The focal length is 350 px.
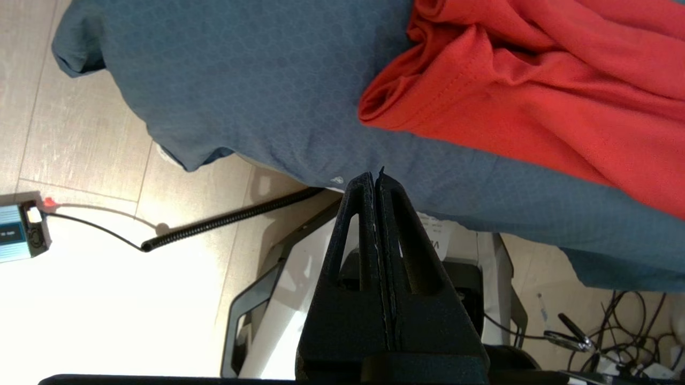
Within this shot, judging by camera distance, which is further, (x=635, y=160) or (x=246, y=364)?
(x=246, y=364)

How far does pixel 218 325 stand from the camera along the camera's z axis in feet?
2.57

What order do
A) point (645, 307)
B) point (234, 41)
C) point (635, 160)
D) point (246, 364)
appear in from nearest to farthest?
1. point (234, 41)
2. point (635, 160)
3. point (246, 364)
4. point (645, 307)

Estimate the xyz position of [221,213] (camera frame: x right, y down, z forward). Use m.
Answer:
(-0.255, 0.029, 0.736)

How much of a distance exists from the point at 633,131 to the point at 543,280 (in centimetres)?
86.9

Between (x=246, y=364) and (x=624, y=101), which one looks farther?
(x=246, y=364)

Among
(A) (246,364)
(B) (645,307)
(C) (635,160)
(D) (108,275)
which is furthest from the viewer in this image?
(B) (645,307)

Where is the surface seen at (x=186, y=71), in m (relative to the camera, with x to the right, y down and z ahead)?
(-0.092, -0.075, 0.204)

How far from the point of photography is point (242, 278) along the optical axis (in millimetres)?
774

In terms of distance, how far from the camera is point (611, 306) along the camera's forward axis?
41.45 inches

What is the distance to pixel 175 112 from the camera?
231mm

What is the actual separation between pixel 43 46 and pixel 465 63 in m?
0.74

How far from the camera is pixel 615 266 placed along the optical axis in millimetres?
490

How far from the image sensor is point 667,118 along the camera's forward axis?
23.5 centimetres

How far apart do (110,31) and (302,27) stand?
109 millimetres

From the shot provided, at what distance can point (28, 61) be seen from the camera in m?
0.59

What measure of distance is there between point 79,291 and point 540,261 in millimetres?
1101

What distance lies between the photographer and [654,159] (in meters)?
0.25

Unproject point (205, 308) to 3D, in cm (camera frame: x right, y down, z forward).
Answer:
(-30.0, 24.1, 76.4)

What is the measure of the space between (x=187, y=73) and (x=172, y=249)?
1.978ft

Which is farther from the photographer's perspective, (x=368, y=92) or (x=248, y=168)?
(x=248, y=168)

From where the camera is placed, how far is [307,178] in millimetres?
329

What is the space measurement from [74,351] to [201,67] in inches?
30.96
